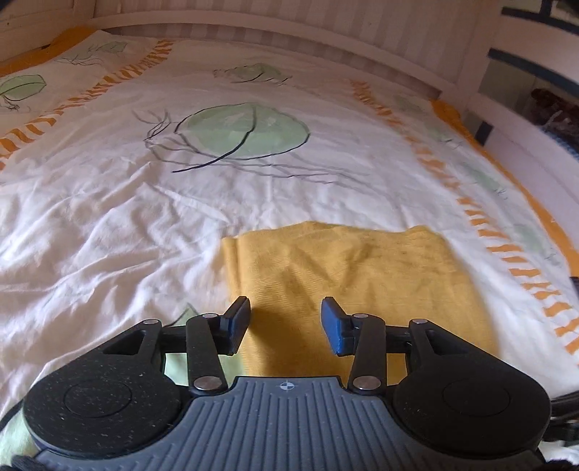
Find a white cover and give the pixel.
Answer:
(108, 217)

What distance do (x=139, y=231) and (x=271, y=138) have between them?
0.28 m

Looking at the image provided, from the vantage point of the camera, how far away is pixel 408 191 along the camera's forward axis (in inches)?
15.51

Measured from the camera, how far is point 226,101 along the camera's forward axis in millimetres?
533

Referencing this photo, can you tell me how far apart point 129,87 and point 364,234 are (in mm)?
653

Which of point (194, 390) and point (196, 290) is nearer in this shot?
point (194, 390)

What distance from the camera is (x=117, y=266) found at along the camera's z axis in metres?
0.18

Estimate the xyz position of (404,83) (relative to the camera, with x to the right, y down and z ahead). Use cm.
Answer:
(56.7, -77.1, 104.7)

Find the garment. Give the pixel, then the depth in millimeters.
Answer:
(344, 283), 190 millimeters

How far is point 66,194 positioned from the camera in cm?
22.0

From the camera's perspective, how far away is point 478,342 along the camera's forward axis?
0.16 meters

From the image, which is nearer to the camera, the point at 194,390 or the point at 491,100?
the point at 194,390

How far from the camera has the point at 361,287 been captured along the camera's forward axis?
0.19 meters

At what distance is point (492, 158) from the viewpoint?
28.50 inches

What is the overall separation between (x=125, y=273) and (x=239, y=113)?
42.0 cm

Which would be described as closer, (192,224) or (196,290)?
(196,290)

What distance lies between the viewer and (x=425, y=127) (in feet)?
2.54

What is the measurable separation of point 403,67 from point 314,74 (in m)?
0.46

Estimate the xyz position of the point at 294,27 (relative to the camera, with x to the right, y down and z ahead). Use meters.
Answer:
(0.030, -0.894, 0.857)
